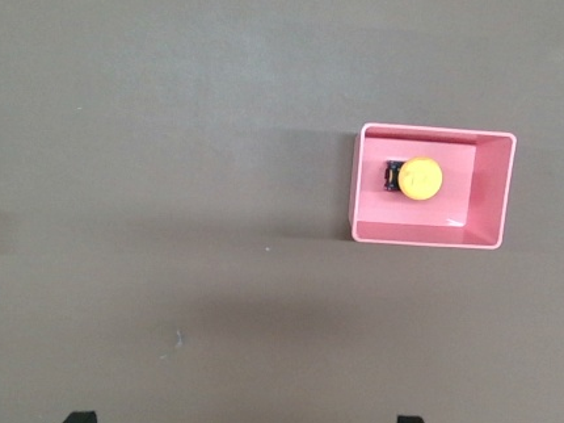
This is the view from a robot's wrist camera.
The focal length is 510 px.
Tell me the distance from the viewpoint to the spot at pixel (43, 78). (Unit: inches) 20.1 inches
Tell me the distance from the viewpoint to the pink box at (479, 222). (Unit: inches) 20.4 inches
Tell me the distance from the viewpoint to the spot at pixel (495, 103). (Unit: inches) 20.9 inches
